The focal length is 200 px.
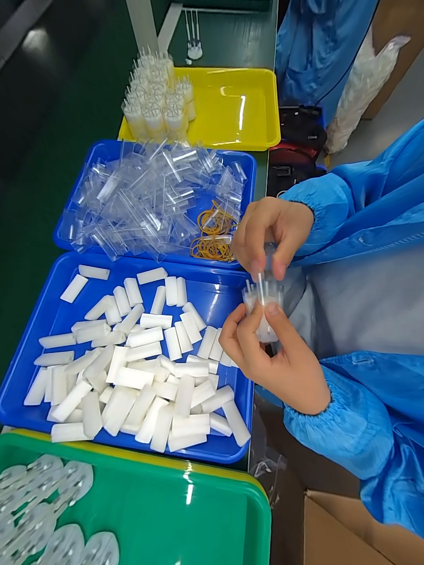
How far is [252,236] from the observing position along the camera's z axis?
0.604 feet

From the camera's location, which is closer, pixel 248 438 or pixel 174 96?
pixel 248 438

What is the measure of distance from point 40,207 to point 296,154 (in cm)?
152.4

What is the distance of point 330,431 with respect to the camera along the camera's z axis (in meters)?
0.193

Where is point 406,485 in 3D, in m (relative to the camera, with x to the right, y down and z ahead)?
(0.210, 0.221, 0.214)

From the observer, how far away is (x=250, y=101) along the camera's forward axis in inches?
19.97

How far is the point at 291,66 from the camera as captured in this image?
2.834ft

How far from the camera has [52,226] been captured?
1.342 m

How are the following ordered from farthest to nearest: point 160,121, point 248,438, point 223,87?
point 223,87, point 160,121, point 248,438

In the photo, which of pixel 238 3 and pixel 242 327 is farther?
pixel 238 3

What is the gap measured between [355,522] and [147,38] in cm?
114.8

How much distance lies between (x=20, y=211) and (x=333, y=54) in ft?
5.889

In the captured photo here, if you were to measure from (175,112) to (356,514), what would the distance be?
0.846m

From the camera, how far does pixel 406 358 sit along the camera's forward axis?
0.592 ft

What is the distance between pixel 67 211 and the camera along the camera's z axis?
1.126ft

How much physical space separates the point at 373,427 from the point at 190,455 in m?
0.202

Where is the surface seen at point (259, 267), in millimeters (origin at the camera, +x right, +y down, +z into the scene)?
(44, -14, 184)

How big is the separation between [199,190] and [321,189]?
213 millimetres

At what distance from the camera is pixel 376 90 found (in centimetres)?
101.2

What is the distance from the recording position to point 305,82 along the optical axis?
0.919 metres

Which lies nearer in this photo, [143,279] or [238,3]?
[143,279]

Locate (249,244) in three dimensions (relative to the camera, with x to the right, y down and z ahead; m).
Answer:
(0.035, -0.036, 0.187)

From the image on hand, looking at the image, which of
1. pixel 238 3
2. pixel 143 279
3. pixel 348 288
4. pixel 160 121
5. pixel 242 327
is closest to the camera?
pixel 242 327
